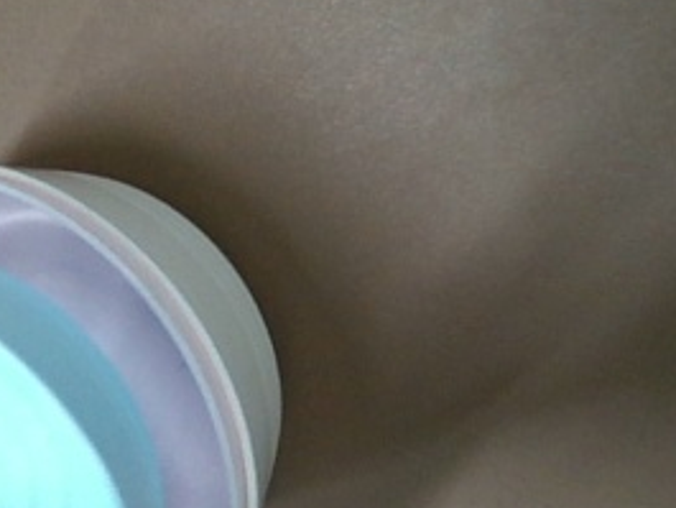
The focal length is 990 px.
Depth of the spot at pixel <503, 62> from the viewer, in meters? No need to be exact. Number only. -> 0.19
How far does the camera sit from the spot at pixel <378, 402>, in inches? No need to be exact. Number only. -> 9
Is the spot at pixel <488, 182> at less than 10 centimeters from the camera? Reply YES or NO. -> NO
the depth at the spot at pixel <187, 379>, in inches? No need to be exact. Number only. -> 8
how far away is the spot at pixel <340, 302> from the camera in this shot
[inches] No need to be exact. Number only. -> 8
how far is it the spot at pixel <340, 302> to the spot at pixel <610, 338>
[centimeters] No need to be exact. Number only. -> 5
